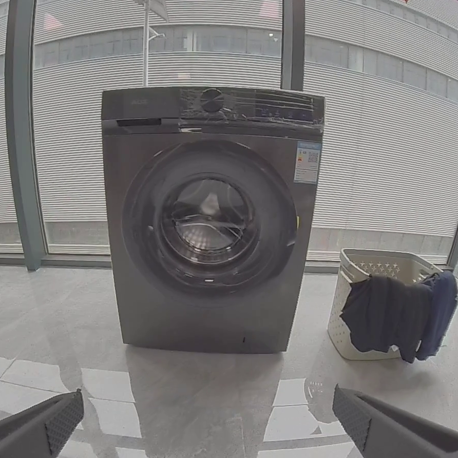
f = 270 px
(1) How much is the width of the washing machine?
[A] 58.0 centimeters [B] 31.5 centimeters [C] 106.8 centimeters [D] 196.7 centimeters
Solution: A
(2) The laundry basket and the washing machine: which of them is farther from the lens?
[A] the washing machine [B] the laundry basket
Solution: B
